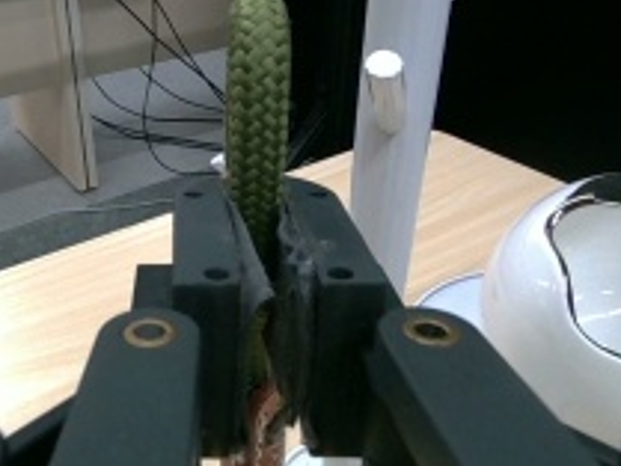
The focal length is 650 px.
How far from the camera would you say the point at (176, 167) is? 190.9 cm
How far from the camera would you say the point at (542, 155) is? 119.5 cm
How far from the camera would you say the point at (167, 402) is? 6.0 cm
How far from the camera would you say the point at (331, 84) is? 140.9 cm
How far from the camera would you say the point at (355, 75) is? 140.0 cm
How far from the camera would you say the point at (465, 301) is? 39.5 cm
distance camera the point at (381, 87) 13.4 cm
